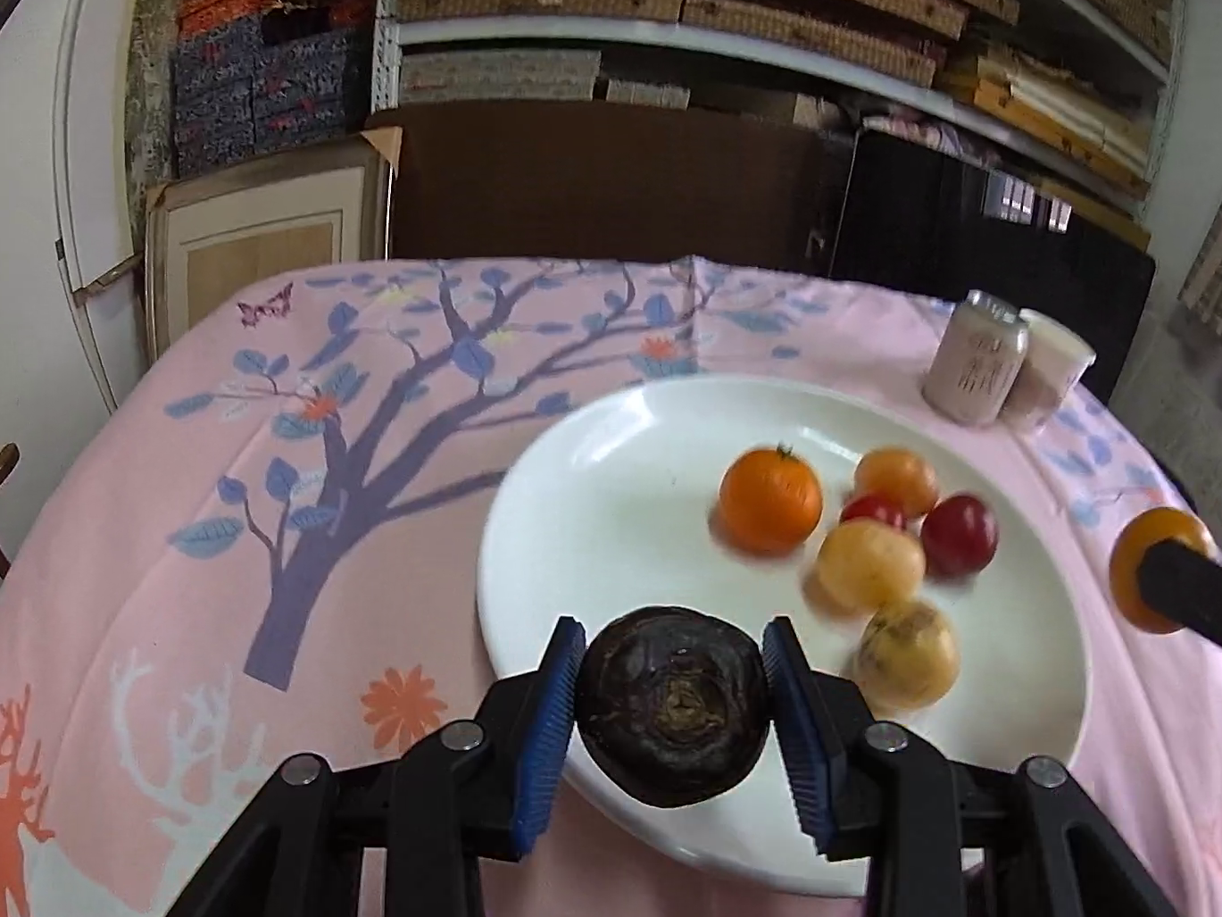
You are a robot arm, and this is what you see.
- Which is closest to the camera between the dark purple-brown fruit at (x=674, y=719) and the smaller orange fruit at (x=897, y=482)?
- the dark purple-brown fruit
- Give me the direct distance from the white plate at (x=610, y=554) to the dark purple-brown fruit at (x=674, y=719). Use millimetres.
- ~133 mm
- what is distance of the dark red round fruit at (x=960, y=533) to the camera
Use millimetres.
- ~223 mm
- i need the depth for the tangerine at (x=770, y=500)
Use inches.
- ~8.7 in
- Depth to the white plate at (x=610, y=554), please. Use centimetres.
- ~22.5 cm
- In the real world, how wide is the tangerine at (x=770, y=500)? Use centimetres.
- ~4.4 cm
